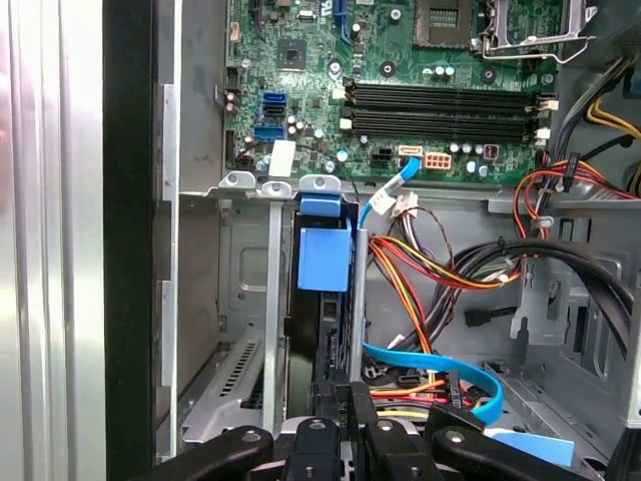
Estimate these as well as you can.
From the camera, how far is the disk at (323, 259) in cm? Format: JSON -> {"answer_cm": 16.7}
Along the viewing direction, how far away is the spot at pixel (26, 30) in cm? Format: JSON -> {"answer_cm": 31.1}
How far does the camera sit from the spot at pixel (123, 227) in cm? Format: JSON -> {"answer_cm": 15.0}
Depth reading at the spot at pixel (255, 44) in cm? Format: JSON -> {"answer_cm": 29.1}
